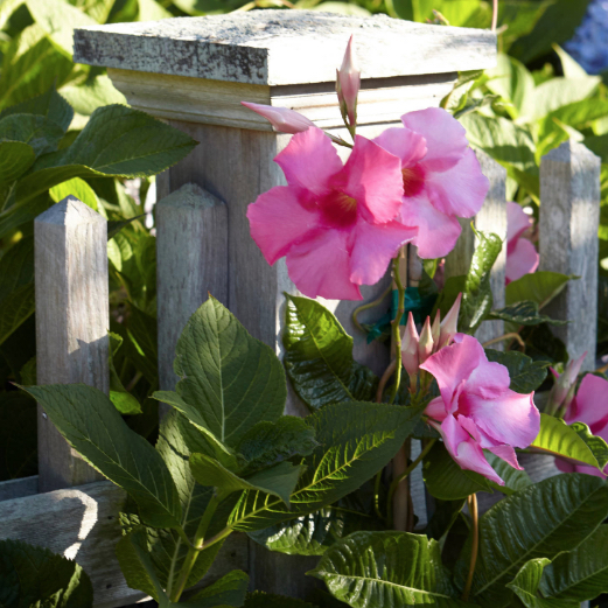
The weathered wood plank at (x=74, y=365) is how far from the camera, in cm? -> 94.2
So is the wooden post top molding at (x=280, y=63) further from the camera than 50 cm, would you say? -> Yes
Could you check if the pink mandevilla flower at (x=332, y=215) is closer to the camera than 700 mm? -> No
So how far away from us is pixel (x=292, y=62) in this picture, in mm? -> 917
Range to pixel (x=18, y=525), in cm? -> 92.6
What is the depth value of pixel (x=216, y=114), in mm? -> 954
